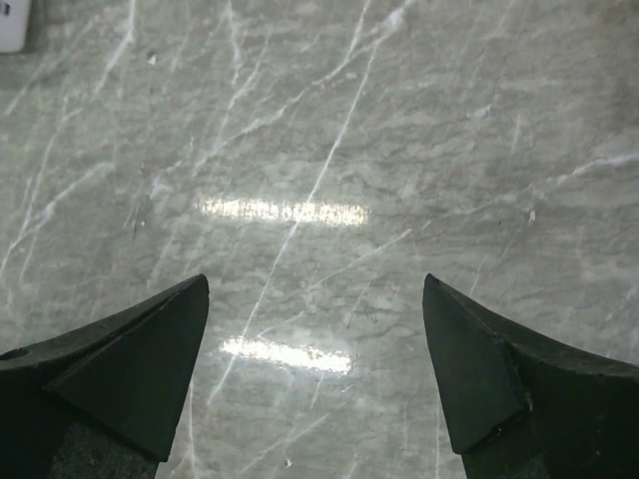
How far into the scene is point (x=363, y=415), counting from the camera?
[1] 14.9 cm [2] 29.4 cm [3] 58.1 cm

[2] 29.4 cm

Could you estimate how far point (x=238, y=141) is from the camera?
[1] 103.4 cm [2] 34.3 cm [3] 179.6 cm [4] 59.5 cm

[2] 34.3 cm

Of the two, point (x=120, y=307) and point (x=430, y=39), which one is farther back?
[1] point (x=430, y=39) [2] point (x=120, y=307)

[2] point (x=120, y=307)

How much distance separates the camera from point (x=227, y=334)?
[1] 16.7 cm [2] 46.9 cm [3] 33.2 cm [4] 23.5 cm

[3] 33.2 cm

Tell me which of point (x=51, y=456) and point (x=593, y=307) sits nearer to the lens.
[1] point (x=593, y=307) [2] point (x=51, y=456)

[2] point (x=51, y=456)

